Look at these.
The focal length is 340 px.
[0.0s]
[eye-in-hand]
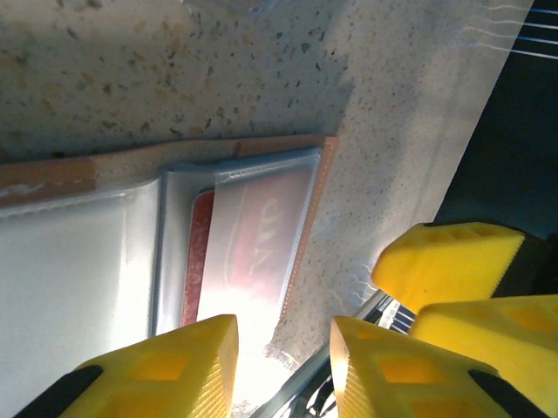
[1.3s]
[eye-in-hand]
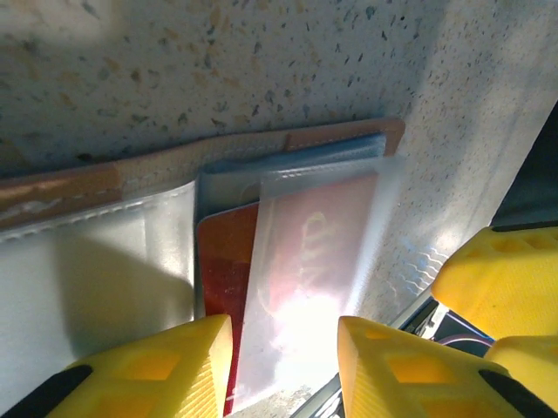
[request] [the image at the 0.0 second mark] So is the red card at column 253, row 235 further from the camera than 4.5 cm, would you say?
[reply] Yes.
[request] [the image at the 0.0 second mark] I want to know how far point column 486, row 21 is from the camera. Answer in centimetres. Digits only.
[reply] 28.7
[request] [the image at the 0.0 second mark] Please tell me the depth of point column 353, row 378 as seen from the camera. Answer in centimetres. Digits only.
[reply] 6.6
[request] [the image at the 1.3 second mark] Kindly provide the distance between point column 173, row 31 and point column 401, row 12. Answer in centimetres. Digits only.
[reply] 7.8
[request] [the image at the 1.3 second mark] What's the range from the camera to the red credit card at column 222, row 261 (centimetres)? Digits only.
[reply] 8.1
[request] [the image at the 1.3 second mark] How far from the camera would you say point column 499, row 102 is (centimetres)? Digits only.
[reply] 23.4
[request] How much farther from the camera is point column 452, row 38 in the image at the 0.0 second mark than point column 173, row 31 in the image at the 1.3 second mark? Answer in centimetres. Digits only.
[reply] 17.5
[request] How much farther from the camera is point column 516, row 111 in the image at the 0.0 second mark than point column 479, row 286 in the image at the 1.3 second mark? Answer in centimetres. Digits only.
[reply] 39.8
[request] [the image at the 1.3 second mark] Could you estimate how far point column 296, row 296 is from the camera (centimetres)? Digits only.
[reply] 11.1
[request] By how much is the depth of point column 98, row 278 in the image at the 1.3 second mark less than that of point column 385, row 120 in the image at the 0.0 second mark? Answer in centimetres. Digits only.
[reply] 13.7
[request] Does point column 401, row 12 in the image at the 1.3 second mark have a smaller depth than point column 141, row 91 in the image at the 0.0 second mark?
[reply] No.
